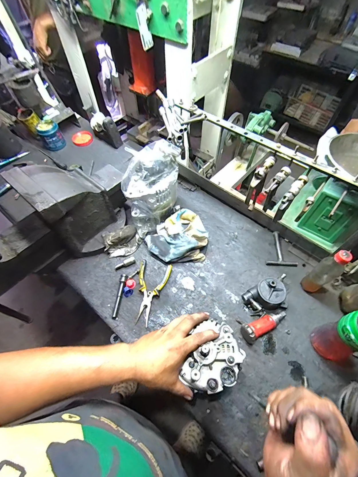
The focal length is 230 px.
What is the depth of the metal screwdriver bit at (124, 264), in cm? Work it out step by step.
Edge pixels: (115, 269), (134, 258)
Actual size across the line of sight ≈ 7.3 cm
Apparent size = √((134 - 115)² + (269 - 258)²) = 22 px
Distance = focal length · actual size / apparent size = 230 · 7.3 / 22 = 76.3 cm
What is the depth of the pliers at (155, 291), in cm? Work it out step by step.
Edge pixels: (167, 266), (147, 327)
Actual size across the line of sight ≈ 19.4 cm
Apparent size = √((167 - 147)² + (327 - 266)²) = 64 px
Distance = focal length · actual size / apparent size = 230 · 19.4 / 64 = 69.7 cm
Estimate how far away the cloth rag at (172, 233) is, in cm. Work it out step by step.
Edge pixels: (145, 237), (208, 237)
Actual size across the line of sight ≈ 21.5 cm
Apparent size = 208 - 145 = 63 px
Distance = focal length · actual size / apparent size = 230 · 21.5 / 63 = 78.5 cm
